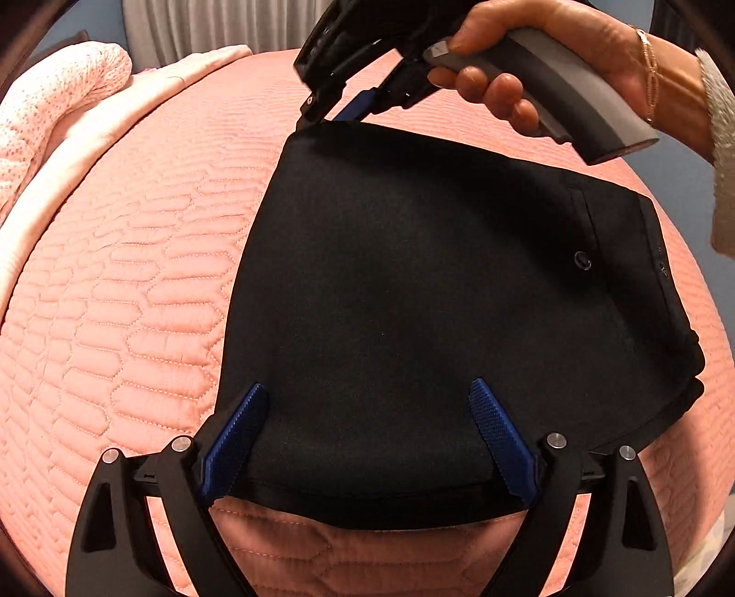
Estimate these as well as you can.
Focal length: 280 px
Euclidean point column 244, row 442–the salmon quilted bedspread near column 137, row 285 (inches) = 6.1
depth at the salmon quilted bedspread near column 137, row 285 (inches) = 6.1
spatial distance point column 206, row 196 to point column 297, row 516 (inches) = 9.7
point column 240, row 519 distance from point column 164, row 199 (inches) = 10.5
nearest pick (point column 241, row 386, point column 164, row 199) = point column 241, row 386
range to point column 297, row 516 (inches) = 3.8
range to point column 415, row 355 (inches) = 5.2
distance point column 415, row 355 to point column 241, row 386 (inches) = 3.3
